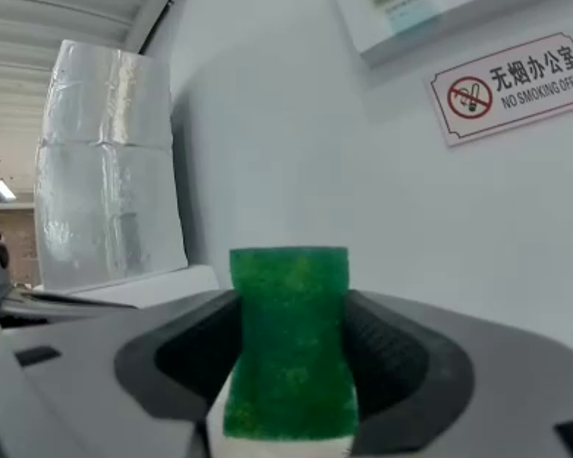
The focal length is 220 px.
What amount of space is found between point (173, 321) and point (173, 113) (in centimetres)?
94.1

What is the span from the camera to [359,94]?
32.3cm

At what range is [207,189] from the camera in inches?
24.63

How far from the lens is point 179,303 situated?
9.3 centimetres

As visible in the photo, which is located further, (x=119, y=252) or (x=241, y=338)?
(x=119, y=252)

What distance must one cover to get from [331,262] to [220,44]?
77.4cm

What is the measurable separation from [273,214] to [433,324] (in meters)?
0.42

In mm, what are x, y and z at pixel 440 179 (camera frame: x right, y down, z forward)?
(221, -63, 274)

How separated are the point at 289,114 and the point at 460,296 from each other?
44.6cm

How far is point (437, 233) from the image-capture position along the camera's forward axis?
287mm

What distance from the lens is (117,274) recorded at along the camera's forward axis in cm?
46.0

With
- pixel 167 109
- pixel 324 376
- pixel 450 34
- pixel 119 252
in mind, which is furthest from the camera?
pixel 167 109

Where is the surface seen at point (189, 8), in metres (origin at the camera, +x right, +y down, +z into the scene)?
(-0.481, -1.024, 0.677)

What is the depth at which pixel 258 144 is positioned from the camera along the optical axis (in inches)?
18.90

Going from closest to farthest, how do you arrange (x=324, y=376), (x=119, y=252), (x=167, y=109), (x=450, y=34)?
(x=324, y=376) < (x=450, y=34) < (x=119, y=252) < (x=167, y=109)

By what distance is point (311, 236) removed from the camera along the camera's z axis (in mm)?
422

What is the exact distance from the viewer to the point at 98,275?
1.408ft

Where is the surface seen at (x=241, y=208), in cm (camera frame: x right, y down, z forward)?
(-11.2, -4.9, 53.8)

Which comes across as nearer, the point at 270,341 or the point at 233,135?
the point at 270,341

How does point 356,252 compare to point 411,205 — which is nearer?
point 411,205

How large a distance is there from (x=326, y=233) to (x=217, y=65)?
612 millimetres

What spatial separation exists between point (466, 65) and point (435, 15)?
0.285 feet

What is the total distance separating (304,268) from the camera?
0.377 ft
